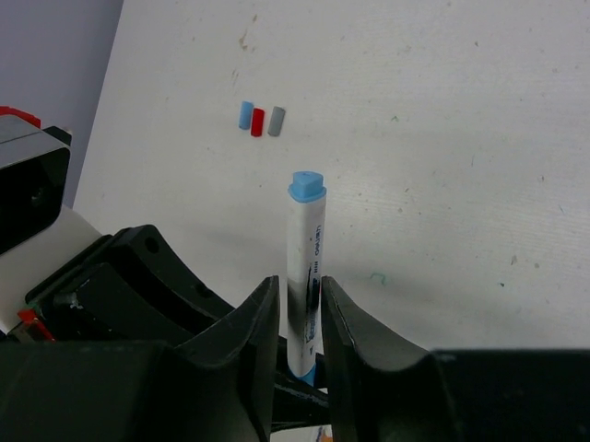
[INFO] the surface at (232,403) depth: 0.060 m
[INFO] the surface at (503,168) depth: 0.284 m
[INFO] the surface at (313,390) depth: 0.158 m
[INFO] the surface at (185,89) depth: 0.492 m
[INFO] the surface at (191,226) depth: 0.451 m
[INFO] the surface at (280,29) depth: 0.420 m
